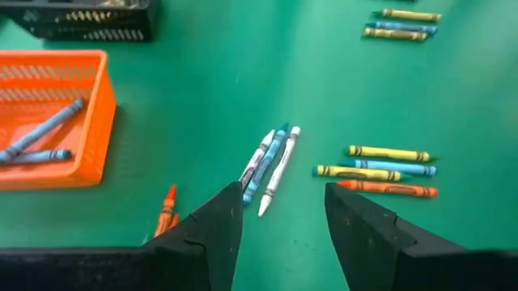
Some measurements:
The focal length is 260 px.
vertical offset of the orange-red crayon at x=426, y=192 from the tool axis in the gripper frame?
2.5 inches down
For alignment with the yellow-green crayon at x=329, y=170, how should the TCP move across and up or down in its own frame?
2.0 inches right / 1.8 inches down
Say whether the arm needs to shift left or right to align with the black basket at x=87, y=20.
Left
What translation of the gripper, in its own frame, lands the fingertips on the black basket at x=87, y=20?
7.5 inches left / 3.5 inches up / 7.9 inches forward
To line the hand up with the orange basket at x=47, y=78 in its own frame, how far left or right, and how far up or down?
8.0 inches left / 1.4 inches up
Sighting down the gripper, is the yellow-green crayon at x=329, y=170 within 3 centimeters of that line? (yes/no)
No
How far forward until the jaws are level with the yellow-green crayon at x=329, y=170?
4.8 inches
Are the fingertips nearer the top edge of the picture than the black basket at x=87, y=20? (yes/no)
No
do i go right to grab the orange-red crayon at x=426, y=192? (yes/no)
Yes
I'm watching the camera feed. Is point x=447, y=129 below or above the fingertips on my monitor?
Above
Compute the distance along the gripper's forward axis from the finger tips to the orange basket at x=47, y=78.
5.6 inches
